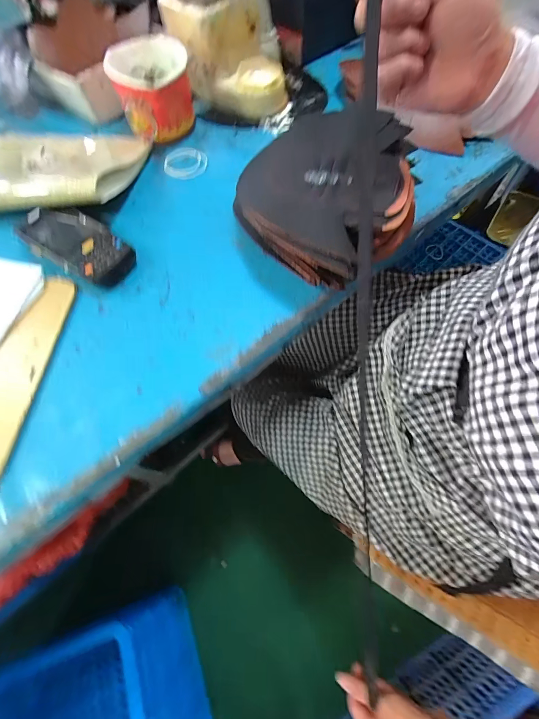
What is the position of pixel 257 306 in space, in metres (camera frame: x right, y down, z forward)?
(-0.014, -0.059, 0.353)

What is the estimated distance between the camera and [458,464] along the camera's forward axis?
0.31 m

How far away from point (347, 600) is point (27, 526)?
86.3 cm

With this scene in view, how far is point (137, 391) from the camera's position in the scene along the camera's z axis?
1.038 feet

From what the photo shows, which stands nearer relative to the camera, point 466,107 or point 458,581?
point 466,107

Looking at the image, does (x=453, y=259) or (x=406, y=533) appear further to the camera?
(x=453, y=259)

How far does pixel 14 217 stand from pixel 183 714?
0.96 metres

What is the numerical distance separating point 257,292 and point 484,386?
0.775ft

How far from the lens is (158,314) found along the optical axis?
35.7 cm

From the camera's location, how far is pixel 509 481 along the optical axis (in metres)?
0.19

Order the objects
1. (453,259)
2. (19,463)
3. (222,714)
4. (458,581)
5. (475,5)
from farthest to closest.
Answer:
(222,714) > (453,259) > (458,581) > (19,463) > (475,5)

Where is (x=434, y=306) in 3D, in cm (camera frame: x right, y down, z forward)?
(19.4, -6.3, 37.0)

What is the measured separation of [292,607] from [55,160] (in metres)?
1.11

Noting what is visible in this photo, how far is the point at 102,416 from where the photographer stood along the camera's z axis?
308mm

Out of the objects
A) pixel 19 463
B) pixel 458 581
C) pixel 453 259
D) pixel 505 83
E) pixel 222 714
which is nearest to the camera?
pixel 505 83

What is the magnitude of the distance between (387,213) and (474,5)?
0.452 ft

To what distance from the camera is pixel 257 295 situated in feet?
1.18

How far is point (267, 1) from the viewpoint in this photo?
1.557 ft

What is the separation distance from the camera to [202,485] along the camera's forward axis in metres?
0.97

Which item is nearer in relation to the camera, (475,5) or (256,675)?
(475,5)

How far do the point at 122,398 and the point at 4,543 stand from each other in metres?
0.15

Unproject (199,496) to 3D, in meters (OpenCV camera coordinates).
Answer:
(-0.217, 0.423, 0.967)

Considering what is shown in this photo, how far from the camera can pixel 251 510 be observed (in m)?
0.97
